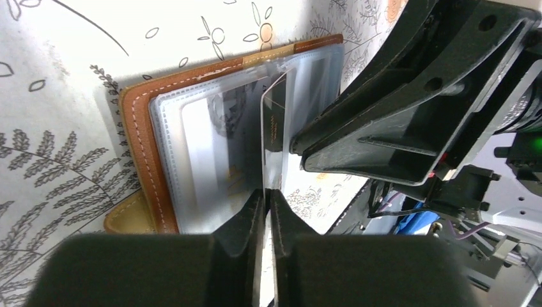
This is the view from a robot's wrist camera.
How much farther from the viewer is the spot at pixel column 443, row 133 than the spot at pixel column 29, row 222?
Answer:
The spot at pixel column 443, row 133 sits 74 mm further back.
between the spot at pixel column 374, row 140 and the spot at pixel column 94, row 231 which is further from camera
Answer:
My answer is the spot at pixel column 374, row 140.
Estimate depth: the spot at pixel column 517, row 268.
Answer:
900 mm.
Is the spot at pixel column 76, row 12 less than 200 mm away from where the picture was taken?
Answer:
yes
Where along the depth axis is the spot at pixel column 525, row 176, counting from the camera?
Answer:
Roughly 226 mm from the viewpoint.
